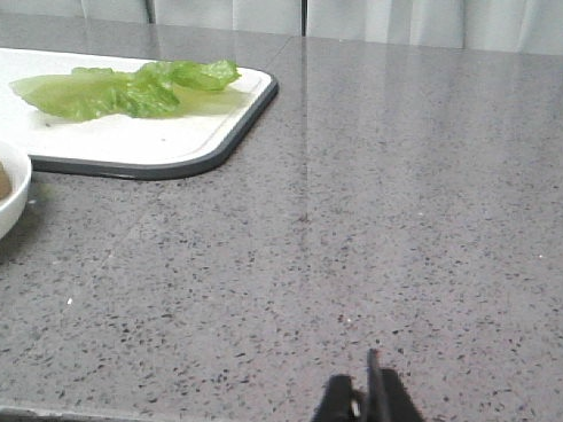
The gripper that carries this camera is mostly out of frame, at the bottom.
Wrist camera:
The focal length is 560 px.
**Question:** What's the planar correction from the current tool axis to the lettuce at (x=86, y=94), in cm? Format: JSON Positive means right and up.
**Answer:** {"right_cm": -19.5, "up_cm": 4.0}

**Question:** Work out whether, in its camera frame, the gripper shifts up or down to point straight at the cutting board at (x=119, y=146). Format: JSON
**Answer:** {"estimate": "up"}

**Question:** What left/right and up/down correction puts the plate at (x=15, y=159) dead ahead of the jaws, in cm? Format: JSON Count right and up as positive.
**Answer:** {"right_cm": -18.7, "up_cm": 1.5}

